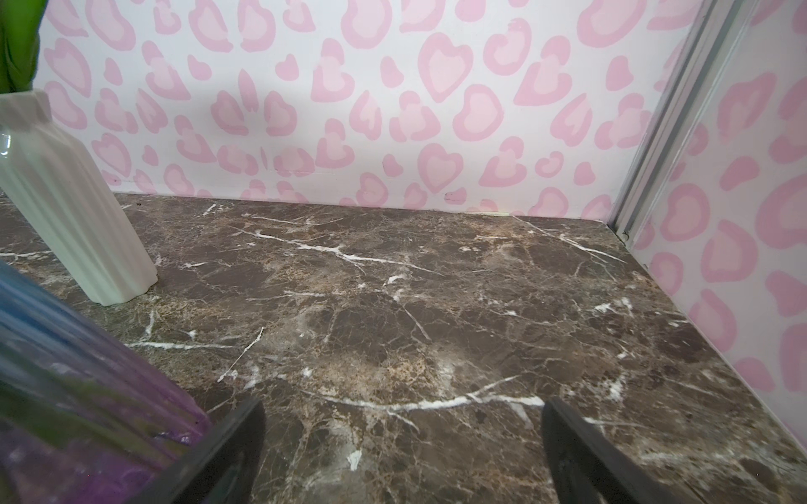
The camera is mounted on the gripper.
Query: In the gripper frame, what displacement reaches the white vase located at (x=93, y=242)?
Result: 28.7 cm left, 2.1 cm down, 17.3 cm forward.
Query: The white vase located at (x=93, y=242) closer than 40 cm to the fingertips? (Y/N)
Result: Y.
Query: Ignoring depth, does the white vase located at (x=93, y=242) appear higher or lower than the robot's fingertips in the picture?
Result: Higher.
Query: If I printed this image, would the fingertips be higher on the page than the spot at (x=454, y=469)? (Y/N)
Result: Y.
